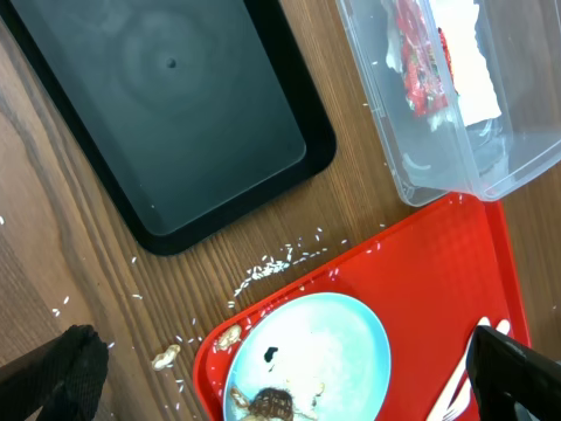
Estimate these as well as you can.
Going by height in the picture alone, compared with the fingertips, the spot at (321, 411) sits lower.
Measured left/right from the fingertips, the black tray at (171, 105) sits 0.096 metres to the left.
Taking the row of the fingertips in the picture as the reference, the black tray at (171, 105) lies above it.
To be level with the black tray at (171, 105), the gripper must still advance 0.252 metres.
